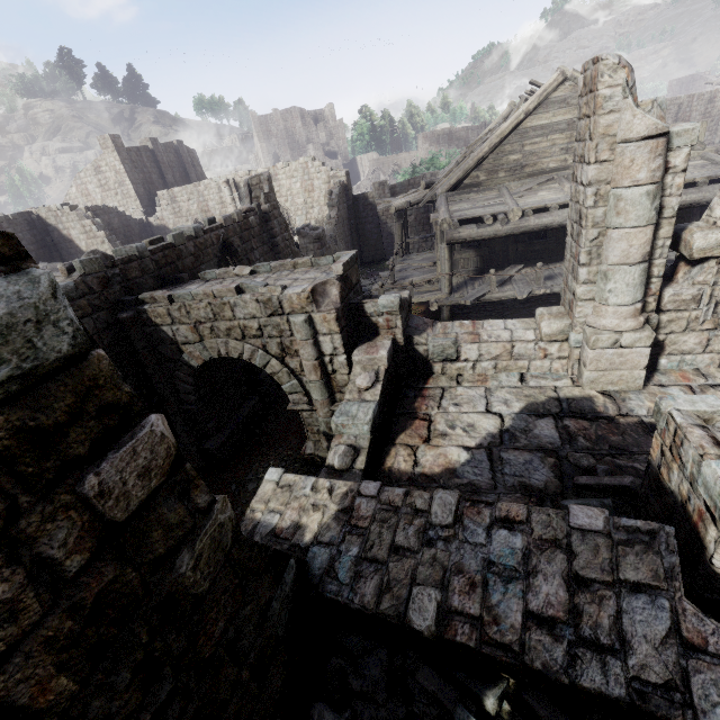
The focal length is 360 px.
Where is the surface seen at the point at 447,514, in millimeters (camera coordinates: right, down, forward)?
(927, 1645, 3828)

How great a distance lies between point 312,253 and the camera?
871 inches

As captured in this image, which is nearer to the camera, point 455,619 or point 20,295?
point 20,295

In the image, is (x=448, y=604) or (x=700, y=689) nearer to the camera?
(x=700, y=689)

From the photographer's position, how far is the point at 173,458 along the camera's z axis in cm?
231

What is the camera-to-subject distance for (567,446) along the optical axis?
6.00 metres

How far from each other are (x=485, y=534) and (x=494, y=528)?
112 millimetres

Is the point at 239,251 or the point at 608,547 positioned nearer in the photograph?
the point at 608,547

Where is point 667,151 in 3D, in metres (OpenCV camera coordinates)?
(4.65, -3.15, 5.44)

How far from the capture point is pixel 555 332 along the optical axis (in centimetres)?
740

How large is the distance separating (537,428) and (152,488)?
6.23 metres

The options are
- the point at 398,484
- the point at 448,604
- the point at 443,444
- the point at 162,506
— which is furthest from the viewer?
the point at 443,444

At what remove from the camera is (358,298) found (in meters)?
8.56

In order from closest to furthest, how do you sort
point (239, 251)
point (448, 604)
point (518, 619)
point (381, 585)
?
point (518, 619) < point (448, 604) < point (381, 585) < point (239, 251)

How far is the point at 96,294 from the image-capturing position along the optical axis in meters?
8.21

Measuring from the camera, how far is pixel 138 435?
81.7 inches

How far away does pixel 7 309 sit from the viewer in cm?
151

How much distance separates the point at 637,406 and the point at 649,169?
3923mm

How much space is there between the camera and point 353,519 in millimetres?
4297

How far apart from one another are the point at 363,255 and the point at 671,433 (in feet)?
102

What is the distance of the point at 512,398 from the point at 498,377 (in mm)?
847

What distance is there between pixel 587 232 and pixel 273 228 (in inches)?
522

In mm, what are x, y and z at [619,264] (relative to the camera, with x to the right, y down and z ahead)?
(4387, -1608, 6090)
